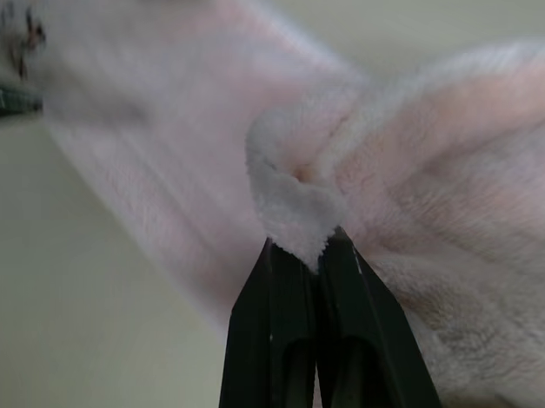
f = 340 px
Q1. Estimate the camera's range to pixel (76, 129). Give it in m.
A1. 0.149 meters

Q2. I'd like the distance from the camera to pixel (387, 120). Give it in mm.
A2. 96 millimeters

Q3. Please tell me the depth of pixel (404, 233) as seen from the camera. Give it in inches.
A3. 3.6 inches

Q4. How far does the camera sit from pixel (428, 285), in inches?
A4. 3.1 inches

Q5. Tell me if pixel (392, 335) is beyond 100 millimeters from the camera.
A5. no

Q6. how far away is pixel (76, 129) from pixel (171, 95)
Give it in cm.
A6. 4.4 centimeters

